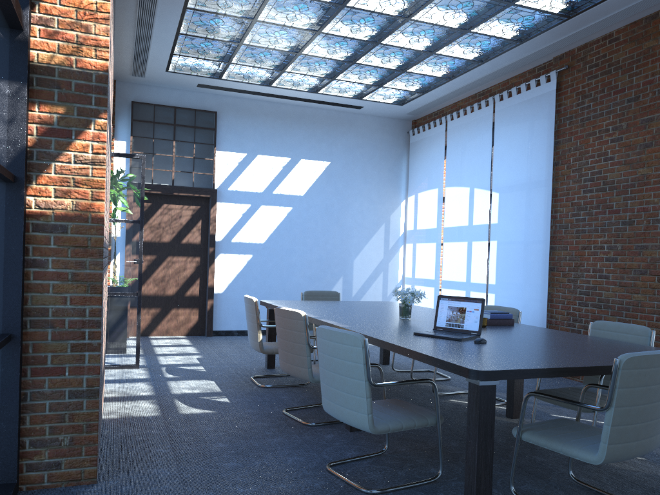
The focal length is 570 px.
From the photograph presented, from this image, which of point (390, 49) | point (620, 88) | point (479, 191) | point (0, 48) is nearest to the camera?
point (0, 48)

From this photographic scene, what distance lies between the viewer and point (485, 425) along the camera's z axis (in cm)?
290

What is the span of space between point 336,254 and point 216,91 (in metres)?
3.41

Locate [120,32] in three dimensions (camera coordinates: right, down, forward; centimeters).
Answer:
(-254, -288, 693)

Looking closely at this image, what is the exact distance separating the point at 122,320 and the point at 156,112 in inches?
157

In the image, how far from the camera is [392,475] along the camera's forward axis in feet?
11.6

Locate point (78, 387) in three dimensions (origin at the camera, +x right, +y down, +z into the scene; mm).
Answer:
(-1415, 662, 3219)

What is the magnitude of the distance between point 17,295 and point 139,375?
338 cm

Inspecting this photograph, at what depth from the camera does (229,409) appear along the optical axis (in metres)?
4.96

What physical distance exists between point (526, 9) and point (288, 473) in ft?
17.1

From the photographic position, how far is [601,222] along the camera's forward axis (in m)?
6.46

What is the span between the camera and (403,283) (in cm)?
1075

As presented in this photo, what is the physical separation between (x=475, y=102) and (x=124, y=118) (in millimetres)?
5492

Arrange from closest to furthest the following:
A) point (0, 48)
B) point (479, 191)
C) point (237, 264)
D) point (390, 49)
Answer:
point (0, 48), point (390, 49), point (479, 191), point (237, 264)

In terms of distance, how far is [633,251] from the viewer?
6.06m

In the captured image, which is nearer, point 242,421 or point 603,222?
point 242,421

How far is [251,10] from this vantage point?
622 cm

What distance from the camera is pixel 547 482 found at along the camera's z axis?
353cm

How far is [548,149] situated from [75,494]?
6413mm

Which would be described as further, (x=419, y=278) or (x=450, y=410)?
(x=419, y=278)

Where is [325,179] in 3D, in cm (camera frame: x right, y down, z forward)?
(-7, -161, 1015)

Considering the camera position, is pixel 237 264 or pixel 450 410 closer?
pixel 450 410

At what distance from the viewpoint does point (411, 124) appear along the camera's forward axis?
1072 centimetres
